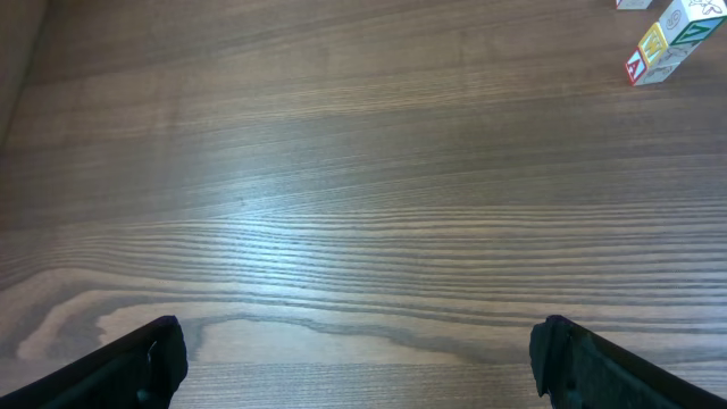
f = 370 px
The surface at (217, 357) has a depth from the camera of 37.4 centimetres.
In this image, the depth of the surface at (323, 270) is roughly 38.2 centimetres.
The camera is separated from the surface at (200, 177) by 44.3 centimetres.
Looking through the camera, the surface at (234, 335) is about 37.8 centimetres away.
